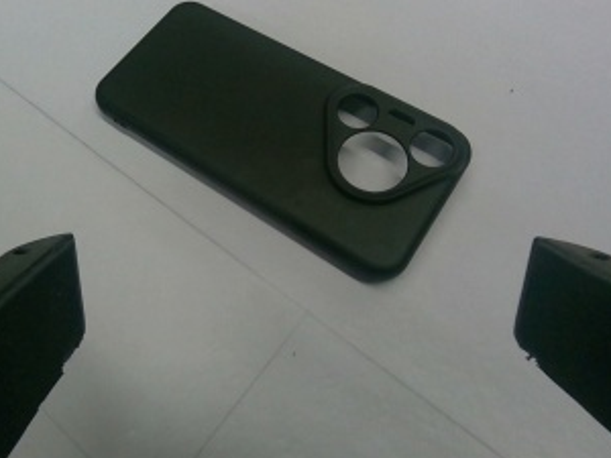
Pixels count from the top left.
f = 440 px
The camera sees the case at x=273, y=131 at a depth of 19.6 cm.
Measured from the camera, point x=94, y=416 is 15.9 cm away.
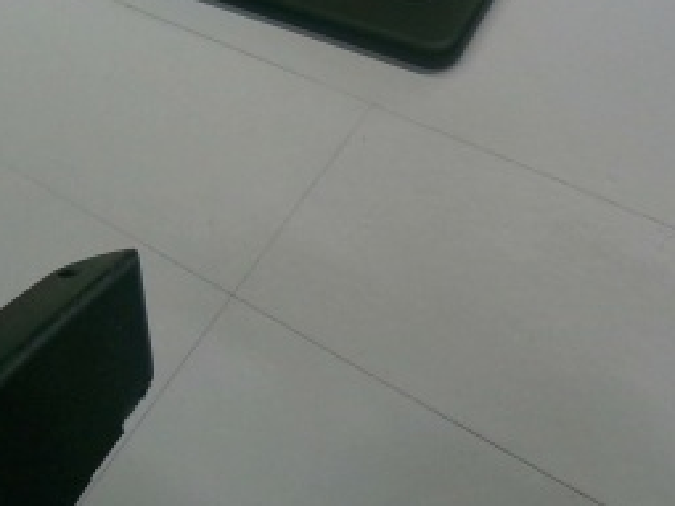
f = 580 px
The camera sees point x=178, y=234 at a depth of 21.2 cm.
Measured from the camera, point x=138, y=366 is 9.1 cm away.
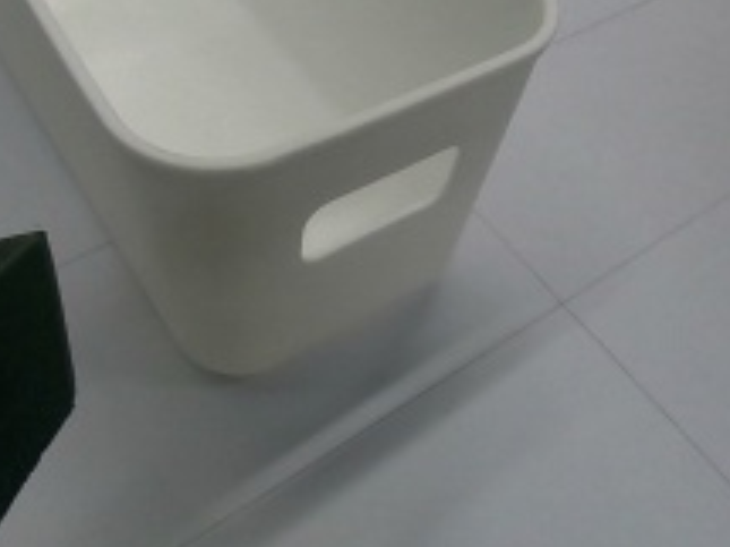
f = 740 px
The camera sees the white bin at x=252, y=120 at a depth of 25.9 cm.
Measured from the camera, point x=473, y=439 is 20.0 cm away.
